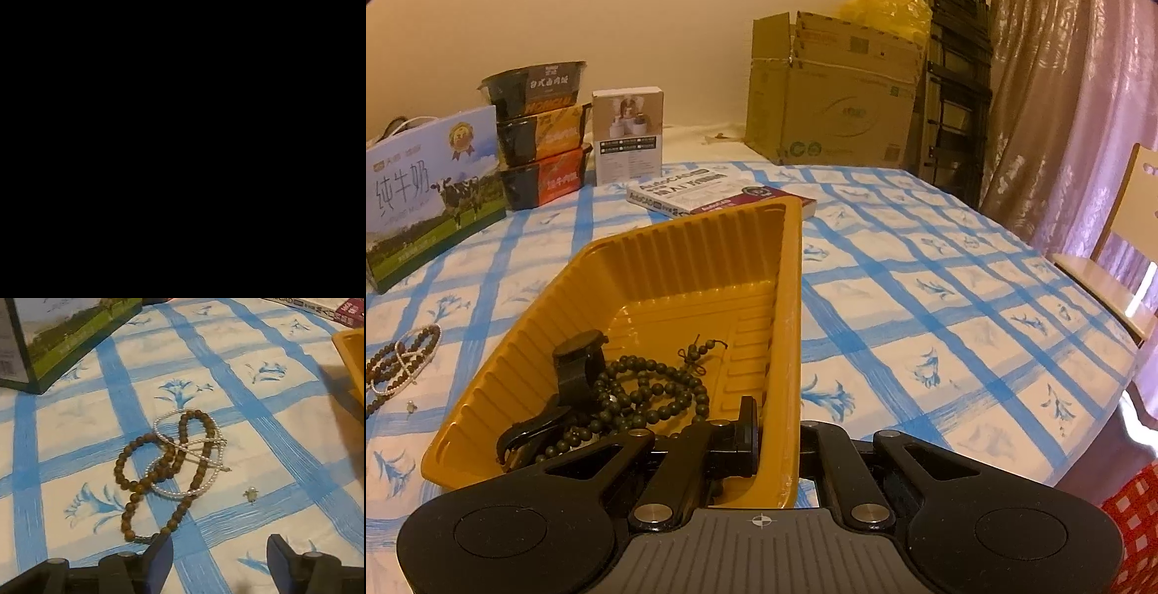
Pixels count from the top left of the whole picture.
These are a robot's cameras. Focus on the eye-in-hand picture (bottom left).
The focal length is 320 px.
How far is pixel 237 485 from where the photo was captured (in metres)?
0.252

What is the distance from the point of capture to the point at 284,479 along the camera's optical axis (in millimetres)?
255

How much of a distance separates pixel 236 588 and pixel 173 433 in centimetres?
15.6

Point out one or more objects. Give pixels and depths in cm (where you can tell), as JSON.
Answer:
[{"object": "blue-checked tablecloth", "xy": [273, 456], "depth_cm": 27.4}, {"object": "brown bead necklace", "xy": [131, 487]}, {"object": "pearl strand", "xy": [187, 448]}, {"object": "small loose charm", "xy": [250, 493], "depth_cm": 24.6}]

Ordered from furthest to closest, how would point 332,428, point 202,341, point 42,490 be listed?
point 202,341
point 332,428
point 42,490

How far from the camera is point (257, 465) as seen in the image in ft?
0.876

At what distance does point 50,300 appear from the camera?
32.6 cm

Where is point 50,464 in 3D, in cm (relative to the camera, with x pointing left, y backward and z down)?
(12.4, -28.3, 1.5)

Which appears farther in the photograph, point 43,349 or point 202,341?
point 202,341

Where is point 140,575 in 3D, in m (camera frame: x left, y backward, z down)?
(0.013, -0.090, 0.038)

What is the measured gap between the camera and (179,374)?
1.216 ft

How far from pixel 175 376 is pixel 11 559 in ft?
0.853

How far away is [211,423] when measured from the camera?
0.988 ft

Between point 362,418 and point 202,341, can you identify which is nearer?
point 362,418

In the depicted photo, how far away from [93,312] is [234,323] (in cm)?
21.4

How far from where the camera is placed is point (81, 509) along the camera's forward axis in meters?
0.246

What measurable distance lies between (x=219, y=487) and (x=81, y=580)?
17.7cm

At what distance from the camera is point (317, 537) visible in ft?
0.694
